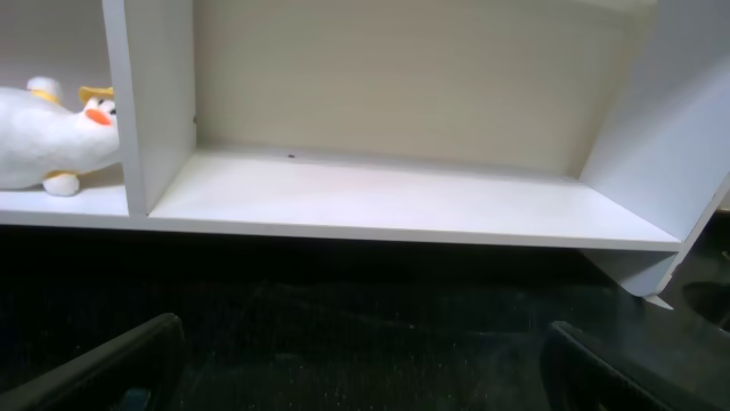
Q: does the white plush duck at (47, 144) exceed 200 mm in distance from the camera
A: Yes
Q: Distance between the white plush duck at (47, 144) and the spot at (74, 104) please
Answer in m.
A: approx 0.114 m
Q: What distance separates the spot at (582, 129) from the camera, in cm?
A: Close to 52.3 cm.
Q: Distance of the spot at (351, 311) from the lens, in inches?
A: Looks like 14.0 in.
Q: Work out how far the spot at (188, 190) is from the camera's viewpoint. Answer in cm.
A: It's 33.7 cm away.
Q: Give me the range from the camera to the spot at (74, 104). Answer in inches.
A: Close to 14.9 in.
